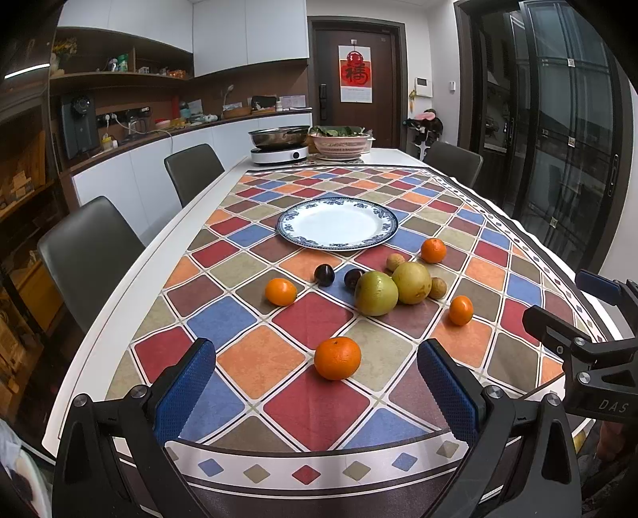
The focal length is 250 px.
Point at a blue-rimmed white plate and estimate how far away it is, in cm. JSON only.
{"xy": [324, 223], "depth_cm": 44.7}
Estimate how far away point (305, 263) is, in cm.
35.4
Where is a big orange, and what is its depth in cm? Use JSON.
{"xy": [337, 357], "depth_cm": 19.1}
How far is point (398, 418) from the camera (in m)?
0.169
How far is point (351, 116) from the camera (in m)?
2.160
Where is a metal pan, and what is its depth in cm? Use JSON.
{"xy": [284, 137], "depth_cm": 84.2}
